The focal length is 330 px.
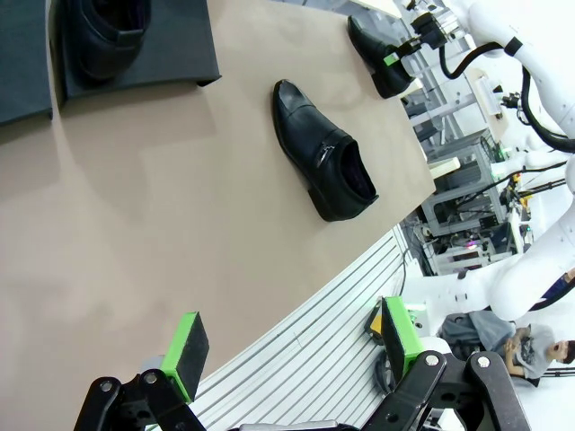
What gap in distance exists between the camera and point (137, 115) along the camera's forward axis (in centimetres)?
39.2

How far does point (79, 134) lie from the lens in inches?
13.21

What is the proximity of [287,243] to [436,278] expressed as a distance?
54.4cm

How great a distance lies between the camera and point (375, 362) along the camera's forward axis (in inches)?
31.31

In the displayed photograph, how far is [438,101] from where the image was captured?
11.167ft

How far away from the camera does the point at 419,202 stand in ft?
2.75

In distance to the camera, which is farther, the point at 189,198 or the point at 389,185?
the point at 389,185

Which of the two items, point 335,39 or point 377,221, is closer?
point 377,221

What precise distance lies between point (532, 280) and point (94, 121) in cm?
90.1

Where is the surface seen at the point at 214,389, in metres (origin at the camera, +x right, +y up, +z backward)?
(-0.131, -0.299, -0.517)

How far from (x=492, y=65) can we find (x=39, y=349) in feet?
13.14

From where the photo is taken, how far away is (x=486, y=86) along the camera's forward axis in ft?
6.74

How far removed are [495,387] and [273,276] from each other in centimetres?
41.9

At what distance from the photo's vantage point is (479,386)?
79 mm

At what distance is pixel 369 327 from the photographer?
2.620 feet

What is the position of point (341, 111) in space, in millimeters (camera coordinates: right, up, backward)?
(118, 241, -692)

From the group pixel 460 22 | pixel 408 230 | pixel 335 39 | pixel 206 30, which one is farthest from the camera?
pixel 408 230

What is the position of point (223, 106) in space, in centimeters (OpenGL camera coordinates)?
(-10.3, 18.0, -48.7)

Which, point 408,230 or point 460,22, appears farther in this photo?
point 408,230

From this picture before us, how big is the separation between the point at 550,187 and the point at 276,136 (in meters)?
2.65

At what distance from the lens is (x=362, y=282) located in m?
0.82

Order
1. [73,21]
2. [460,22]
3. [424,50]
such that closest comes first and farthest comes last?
1. [73,21]
2. [460,22]
3. [424,50]

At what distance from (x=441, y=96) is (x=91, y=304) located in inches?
157.08
